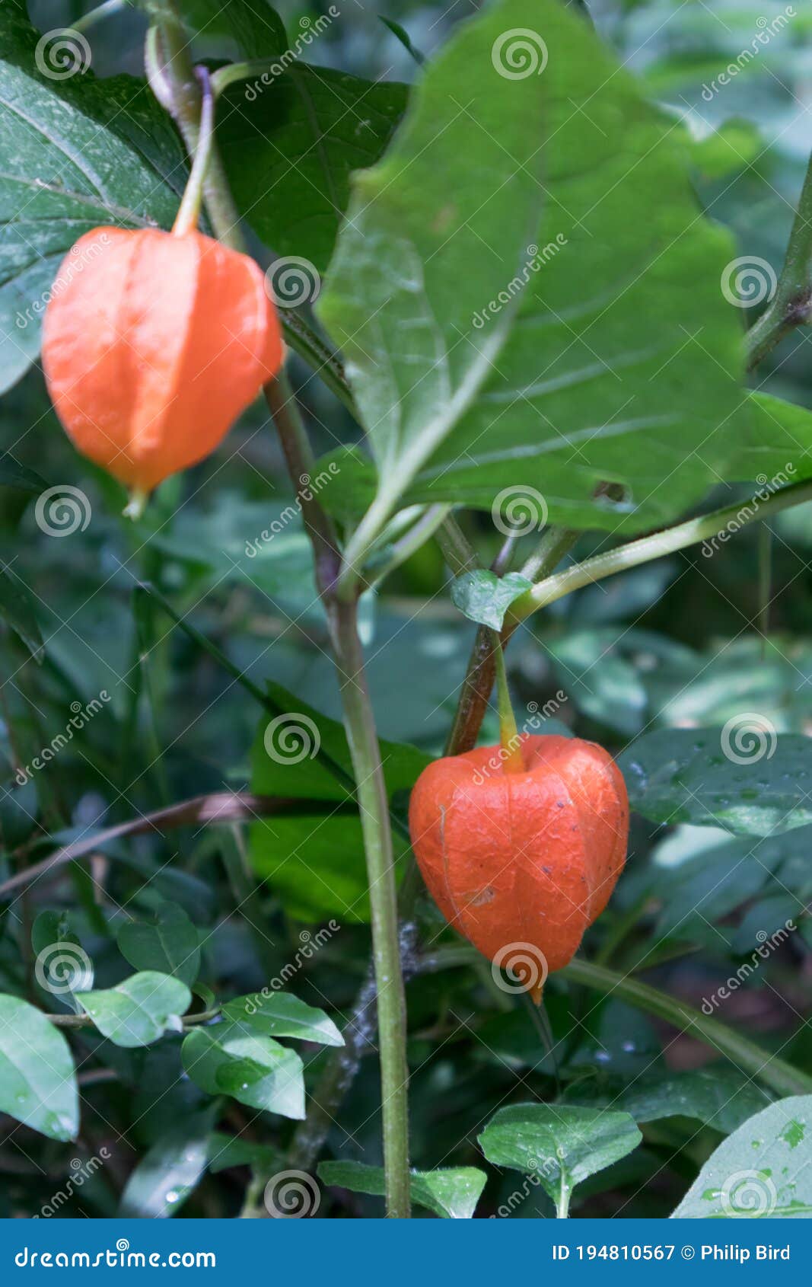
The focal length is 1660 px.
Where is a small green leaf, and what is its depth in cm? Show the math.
Position in the image: (425, 1186)
Edge pixels: (316, 1173), (479, 1195)
Size in the image = sqrt((479 - 316)^2 + (1195 - 1173)^2) = 164 px
Real size ≈ 3.4 cm
Distance = focal length * real size / size in the image = 1660 * 3.4 / 164 = 34.4 cm
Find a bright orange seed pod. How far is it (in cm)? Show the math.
Position in the image: (156, 349)
Edge pixels: (117, 477), (192, 233)
Size in the image = sqrt((192 - 117)^2 + (477 - 233)^2) = 255 px
Real size ≈ 4.6 cm
Distance = focal length * real size / size in the image = 1660 * 4.6 / 255 = 29.9 cm
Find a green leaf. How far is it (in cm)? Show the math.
Position in the image: (327, 830)
Edge pixels: (304, 701), (324, 918)
Size in the image = sqrt((324 - 304)^2 + (918 - 701)^2) = 218 px
Real size ≈ 5.7 cm
Distance = focal length * real size / size in the image = 1660 * 5.7 / 218 = 43.4 cm
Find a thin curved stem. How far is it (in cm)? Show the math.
Position in the image: (199, 161)
Edge pixels: (182, 236), (206, 68)
Size in the image = sqrt((206 - 182)^2 + (236 - 68)^2) = 170 px
Real size ≈ 3.2 cm
Distance = focal length * real size / size in the image = 1660 * 3.2 / 170 = 31.2 cm
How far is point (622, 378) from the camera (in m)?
0.29
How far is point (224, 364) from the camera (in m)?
0.30
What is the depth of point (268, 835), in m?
0.44
